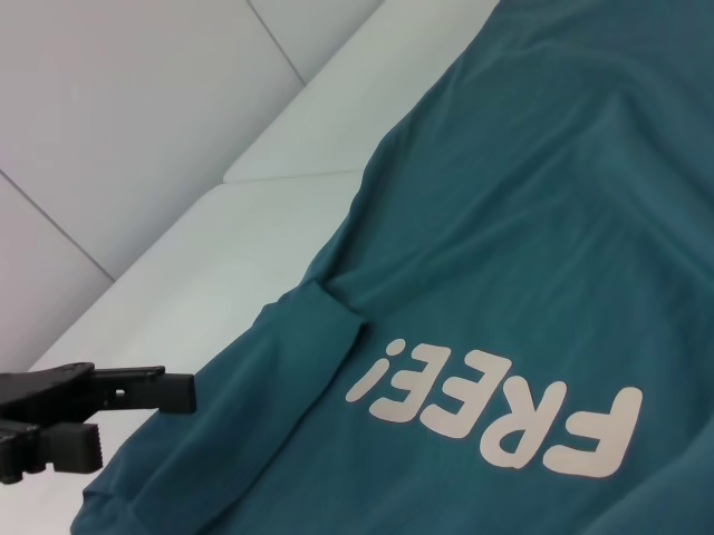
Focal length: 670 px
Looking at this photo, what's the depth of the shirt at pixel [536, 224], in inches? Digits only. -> 16.8
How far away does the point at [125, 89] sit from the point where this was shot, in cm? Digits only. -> 84.2
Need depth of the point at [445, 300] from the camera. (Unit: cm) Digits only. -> 42.4
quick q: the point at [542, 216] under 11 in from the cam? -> no
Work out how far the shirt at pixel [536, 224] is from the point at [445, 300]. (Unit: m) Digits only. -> 0.074
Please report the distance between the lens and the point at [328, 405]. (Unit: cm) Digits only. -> 41.5
